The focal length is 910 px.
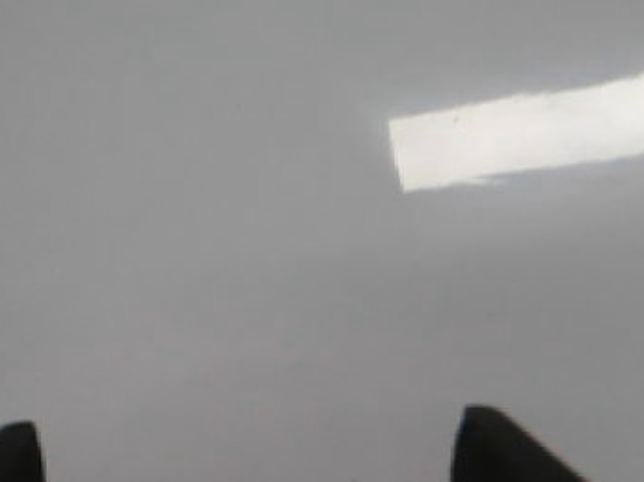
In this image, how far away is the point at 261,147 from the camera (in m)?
0.287

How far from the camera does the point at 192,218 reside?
28.6 centimetres

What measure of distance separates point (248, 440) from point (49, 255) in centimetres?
9.3

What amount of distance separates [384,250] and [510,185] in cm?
4.0

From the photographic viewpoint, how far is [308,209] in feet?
0.909

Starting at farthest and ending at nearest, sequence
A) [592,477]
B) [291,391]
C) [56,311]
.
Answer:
[56,311] → [291,391] → [592,477]

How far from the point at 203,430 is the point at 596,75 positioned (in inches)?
5.95

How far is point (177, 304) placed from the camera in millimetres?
280

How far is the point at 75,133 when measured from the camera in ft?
1.013

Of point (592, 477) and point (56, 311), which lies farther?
point (56, 311)

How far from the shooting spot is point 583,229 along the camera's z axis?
0.254 meters

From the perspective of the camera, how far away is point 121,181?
11.72 inches

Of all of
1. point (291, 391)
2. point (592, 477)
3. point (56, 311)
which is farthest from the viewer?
point (56, 311)

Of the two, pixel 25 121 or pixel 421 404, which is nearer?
pixel 421 404

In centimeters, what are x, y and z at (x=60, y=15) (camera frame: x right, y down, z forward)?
(-9.5, -8.2, 32.5)

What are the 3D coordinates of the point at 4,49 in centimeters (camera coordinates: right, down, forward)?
(-11.7, -7.1, 32.8)

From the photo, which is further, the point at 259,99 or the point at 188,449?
the point at 259,99

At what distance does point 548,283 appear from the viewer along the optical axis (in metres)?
0.253

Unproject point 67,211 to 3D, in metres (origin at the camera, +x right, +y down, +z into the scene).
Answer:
(-0.085, -0.010, 0.300)

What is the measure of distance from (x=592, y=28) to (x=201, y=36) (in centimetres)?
12.4

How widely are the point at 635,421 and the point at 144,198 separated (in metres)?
0.159

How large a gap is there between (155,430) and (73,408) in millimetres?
29

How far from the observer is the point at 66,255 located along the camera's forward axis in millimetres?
296
